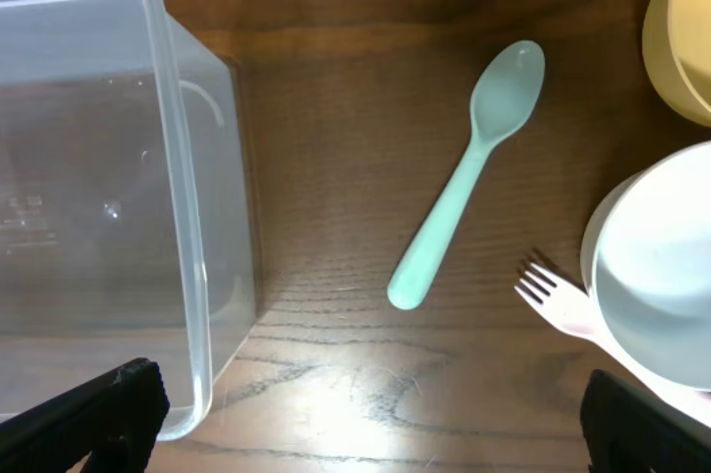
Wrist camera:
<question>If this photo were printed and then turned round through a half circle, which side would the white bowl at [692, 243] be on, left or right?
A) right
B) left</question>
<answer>B</answer>
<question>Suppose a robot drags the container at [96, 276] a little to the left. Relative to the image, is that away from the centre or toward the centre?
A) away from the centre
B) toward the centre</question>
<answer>A</answer>
